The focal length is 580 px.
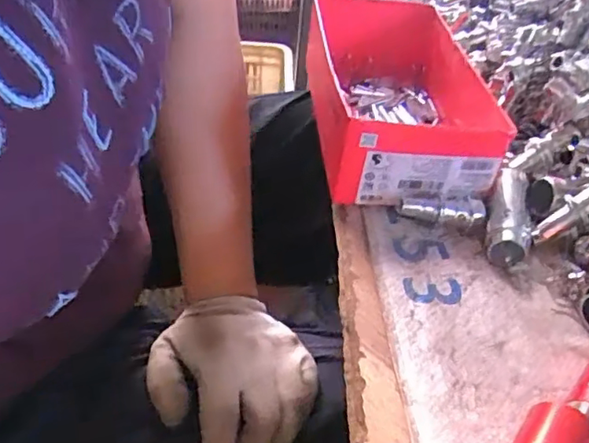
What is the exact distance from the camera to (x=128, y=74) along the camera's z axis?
0.29 m

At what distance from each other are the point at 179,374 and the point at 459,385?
18.8cm

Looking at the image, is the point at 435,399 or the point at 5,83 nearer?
the point at 5,83

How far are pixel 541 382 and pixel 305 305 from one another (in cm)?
56.0

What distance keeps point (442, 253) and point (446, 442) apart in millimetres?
120

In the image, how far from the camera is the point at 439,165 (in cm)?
34.3

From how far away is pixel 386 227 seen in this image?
349mm

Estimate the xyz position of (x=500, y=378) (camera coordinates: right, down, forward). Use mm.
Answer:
(99, 75, 274)

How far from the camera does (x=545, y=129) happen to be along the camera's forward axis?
40.6 centimetres

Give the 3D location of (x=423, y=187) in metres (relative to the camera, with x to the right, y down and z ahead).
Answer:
(0.079, -0.021, 0.353)

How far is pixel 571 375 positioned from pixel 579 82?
0.21m

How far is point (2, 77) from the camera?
0.713ft

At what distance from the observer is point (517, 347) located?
0.28 meters

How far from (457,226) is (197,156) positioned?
0.609 feet

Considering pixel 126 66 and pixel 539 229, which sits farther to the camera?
pixel 539 229

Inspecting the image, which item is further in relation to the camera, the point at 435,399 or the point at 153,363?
the point at 153,363

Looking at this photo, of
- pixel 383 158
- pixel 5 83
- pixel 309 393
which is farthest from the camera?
pixel 309 393

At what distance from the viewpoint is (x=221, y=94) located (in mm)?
408

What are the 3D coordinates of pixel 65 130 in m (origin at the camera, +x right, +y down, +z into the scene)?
(-0.096, -0.038, 0.247)

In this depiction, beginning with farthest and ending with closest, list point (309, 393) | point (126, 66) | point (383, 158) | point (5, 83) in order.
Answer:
point (309, 393) → point (383, 158) → point (126, 66) → point (5, 83)

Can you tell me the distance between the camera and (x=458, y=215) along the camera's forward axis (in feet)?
1.13

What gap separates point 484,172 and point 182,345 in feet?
0.73

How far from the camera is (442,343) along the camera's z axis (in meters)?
0.28
